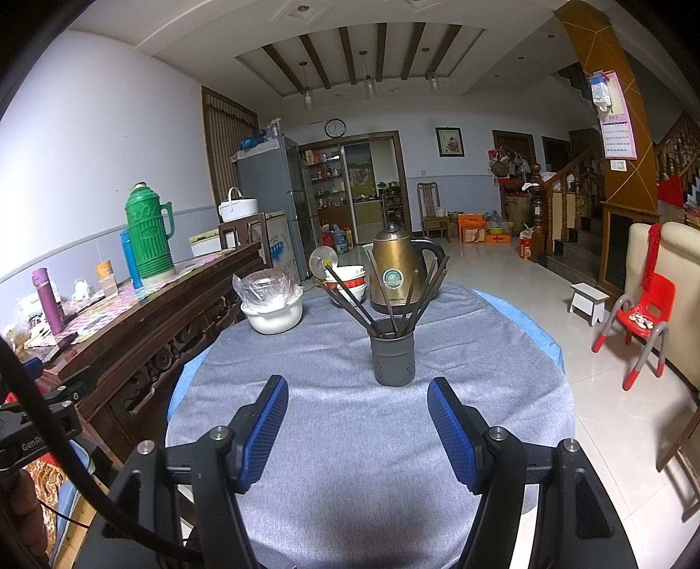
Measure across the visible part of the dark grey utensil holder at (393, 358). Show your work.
Real span ~ 11.9 cm
Edges: (390, 319), (395, 386)
Span in pixels = sqrt((395 - 390)**2 + (386 - 319)**2) = 67 px
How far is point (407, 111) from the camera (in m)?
3.739
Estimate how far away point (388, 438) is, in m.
0.349
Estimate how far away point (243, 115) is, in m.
2.833
